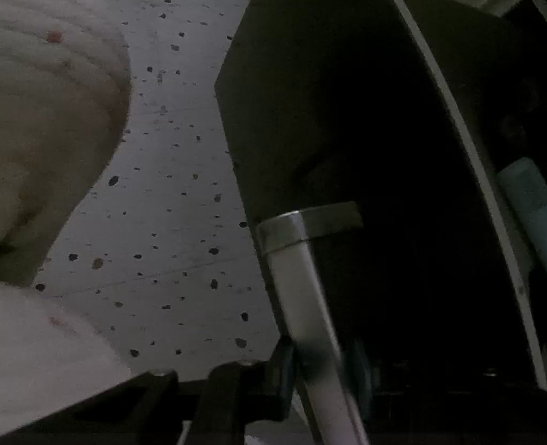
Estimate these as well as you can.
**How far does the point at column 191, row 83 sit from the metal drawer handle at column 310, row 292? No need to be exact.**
Approx. 74 centimetres.

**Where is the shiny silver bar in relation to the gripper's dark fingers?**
The silver bar is between the gripper's dark fingers and extends above them.

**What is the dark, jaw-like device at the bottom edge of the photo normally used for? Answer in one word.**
Gripping

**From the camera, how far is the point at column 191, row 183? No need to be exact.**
Approx. 71 centimetres.

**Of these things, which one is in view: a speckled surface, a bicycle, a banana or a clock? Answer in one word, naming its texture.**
Speckled

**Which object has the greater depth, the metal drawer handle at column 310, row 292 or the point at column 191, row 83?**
The point at column 191, row 83.

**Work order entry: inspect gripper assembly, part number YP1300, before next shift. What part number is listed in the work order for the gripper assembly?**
The part number listed is YP1300.

